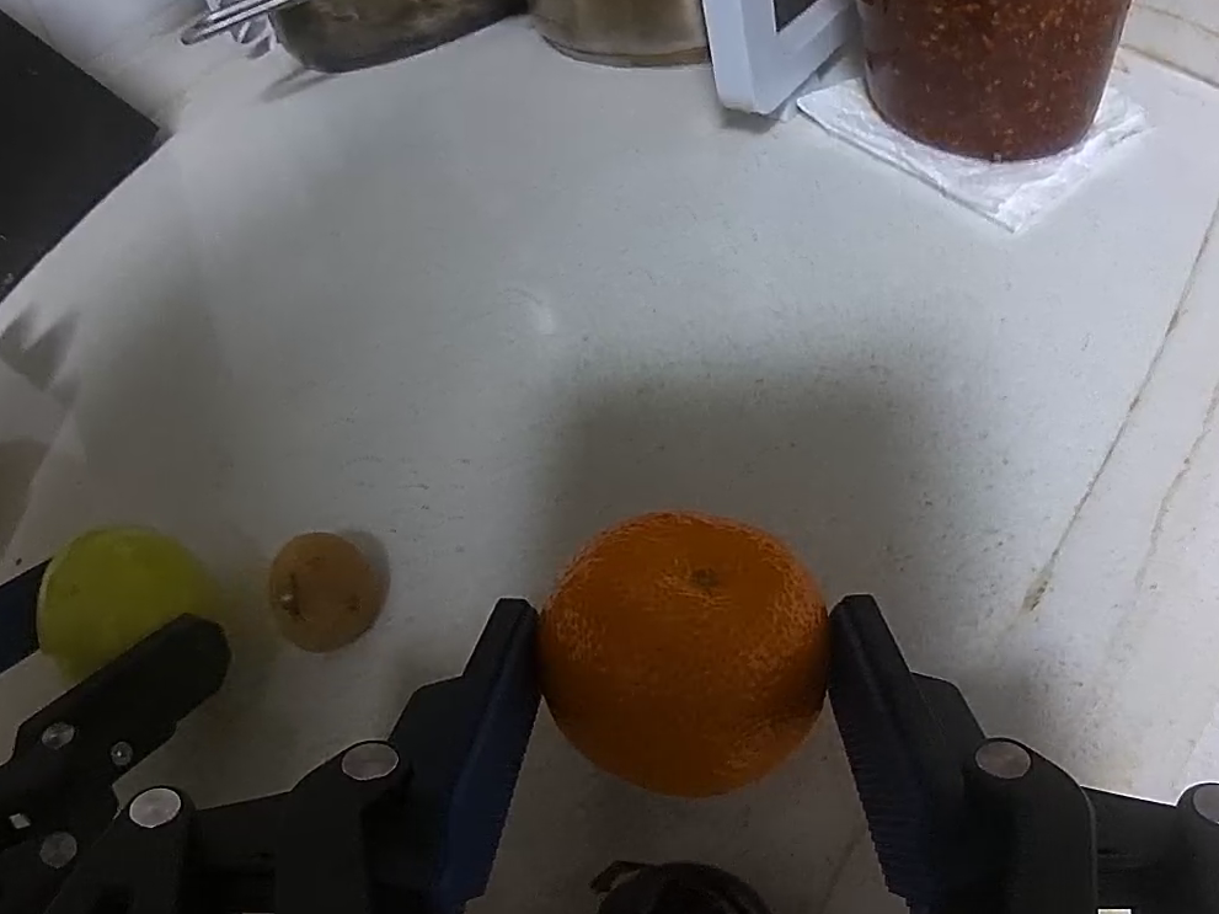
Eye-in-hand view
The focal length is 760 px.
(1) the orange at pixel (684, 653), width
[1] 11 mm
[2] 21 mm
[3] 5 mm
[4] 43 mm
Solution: 4
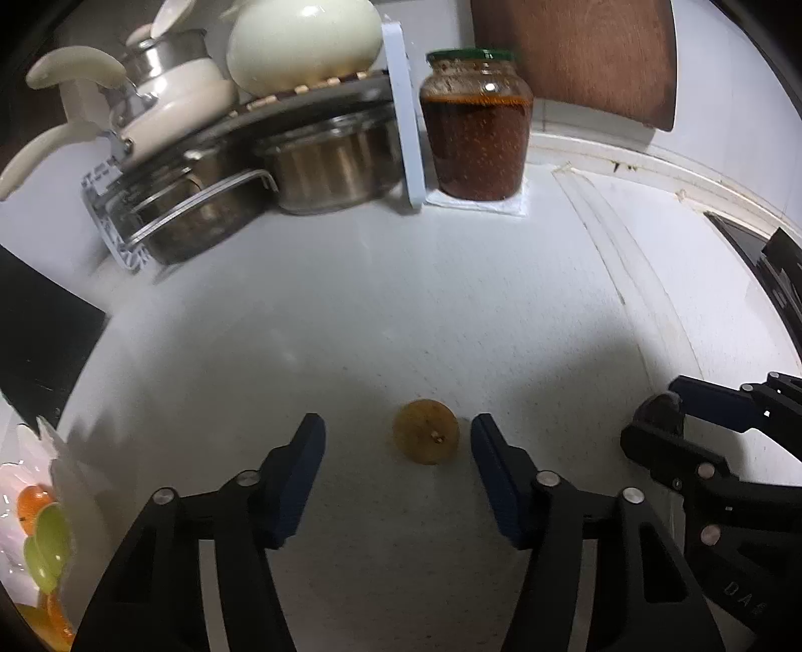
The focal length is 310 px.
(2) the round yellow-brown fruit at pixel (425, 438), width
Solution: 25 mm.
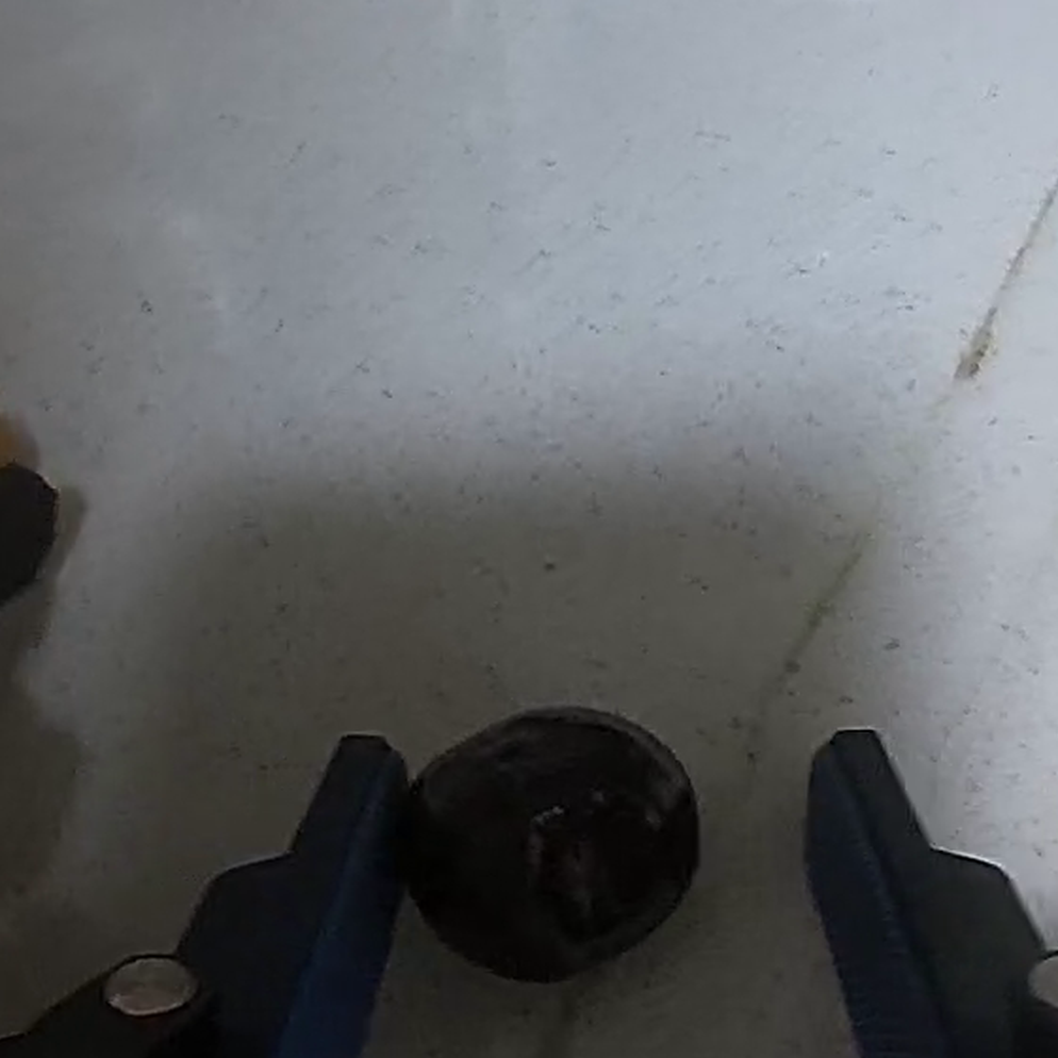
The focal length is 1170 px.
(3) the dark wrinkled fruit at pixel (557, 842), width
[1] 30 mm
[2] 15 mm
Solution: 1
